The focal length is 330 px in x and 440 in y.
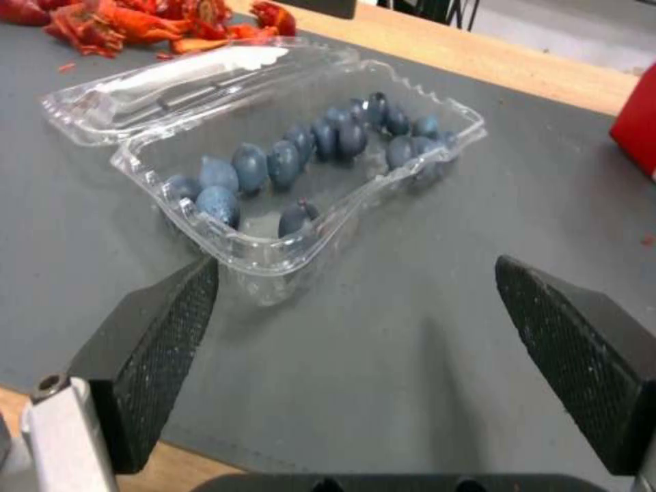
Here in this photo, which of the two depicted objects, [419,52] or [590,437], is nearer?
[590,437]

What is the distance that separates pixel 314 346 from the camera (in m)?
0.126

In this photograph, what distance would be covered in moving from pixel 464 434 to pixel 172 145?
0.607 ft

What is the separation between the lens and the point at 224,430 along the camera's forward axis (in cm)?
10.2

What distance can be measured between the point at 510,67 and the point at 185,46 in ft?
1.398

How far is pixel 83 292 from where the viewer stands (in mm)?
124

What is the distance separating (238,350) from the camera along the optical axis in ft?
0.393

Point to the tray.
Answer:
(185,81)

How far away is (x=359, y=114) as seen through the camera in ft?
0.706

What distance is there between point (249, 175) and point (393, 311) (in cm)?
8.8

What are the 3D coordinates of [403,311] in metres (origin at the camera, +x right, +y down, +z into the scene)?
(0.033, 0.020, 0.144)

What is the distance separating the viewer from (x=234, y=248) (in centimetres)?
13.7

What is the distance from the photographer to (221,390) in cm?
11.0

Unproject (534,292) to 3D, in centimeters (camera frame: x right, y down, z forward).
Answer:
(6.1, 1.0, 9.7)

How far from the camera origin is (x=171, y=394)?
8.6 cm

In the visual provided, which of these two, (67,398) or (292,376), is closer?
(67,398)

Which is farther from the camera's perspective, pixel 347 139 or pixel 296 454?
pixel 347 139

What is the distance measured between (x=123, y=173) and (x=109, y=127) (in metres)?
0.043
